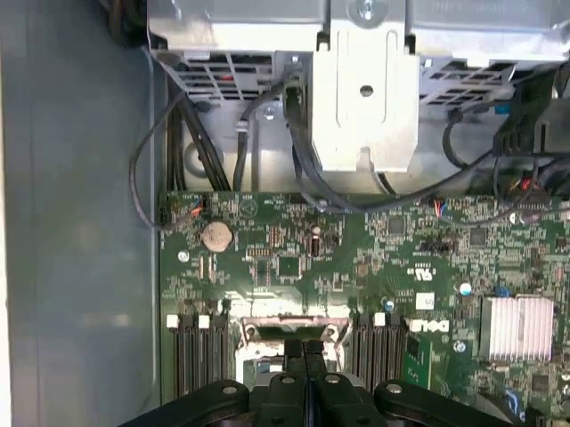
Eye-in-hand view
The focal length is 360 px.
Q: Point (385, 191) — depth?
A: 10.0 inches
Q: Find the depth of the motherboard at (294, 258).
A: 9.6 inches
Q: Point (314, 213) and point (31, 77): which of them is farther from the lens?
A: Point (314, 213)
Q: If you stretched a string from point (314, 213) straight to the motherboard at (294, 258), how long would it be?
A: 1.4 inches
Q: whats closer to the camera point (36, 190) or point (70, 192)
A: Point (36, 190)
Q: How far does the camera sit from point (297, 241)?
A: 9.6 inches
